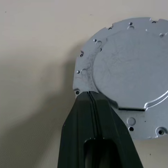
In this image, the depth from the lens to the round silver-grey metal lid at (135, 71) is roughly 3.8 in.
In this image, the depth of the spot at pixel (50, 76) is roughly 5.7 in.
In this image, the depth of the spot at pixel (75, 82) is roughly 4.3 in.
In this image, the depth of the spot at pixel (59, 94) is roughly 5.4 in.
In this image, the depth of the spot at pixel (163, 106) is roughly 3.5 in.
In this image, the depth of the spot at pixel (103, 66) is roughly 4.1 in.
